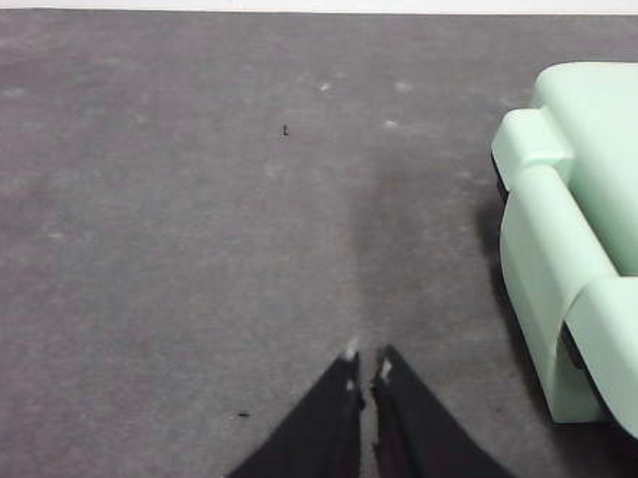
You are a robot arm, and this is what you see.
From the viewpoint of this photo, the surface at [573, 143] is 26.7 centimeters away.
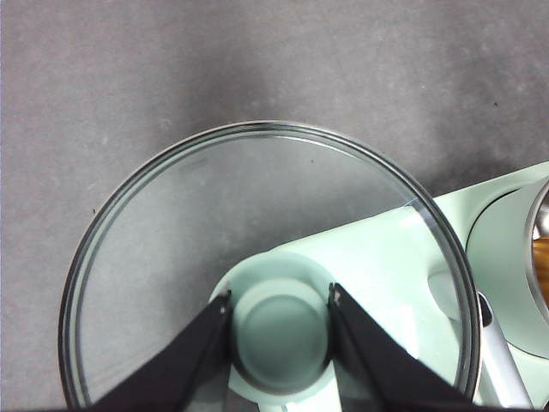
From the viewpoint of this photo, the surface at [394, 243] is 31.9 centimeters away.
